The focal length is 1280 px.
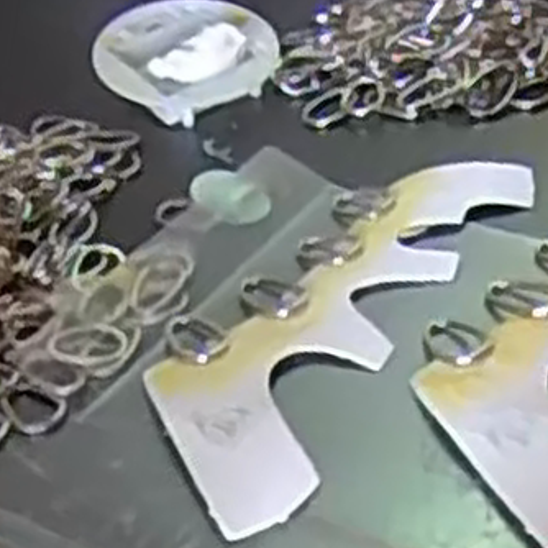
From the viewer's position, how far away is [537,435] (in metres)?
0.401

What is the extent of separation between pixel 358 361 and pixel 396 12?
0.772ft

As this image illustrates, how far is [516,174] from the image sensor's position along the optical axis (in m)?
0.526

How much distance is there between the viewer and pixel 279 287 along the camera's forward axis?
0.493m

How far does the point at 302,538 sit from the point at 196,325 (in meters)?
0.115

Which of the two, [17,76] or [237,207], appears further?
[17,76]

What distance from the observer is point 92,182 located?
56.9cm

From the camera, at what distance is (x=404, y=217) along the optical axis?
519 millimetres

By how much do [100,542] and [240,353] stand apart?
9.1 cm

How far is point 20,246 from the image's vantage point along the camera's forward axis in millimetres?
538

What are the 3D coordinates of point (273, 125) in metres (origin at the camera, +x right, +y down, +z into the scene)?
(0.000, -0.070, 0.606)

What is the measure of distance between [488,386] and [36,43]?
0.634 metres

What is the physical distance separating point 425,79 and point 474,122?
0.117ft

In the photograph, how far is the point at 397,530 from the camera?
1.293 ft

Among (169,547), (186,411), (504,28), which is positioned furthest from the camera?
(504,28)

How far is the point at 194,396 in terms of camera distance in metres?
0.440

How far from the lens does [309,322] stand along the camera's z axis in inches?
18.45

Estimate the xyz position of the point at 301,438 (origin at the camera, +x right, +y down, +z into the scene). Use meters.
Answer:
(0.009, 0.055, 0.424)

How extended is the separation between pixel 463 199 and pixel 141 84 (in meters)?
0.174

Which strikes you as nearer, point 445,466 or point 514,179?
point 445,466

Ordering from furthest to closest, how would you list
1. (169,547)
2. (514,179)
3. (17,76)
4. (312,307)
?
(17,76) > (514,179) > (312,307) > (169,547)

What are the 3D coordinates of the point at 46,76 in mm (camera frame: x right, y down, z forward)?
(-172, -150, 988)

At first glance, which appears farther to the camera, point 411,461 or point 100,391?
point 100,391
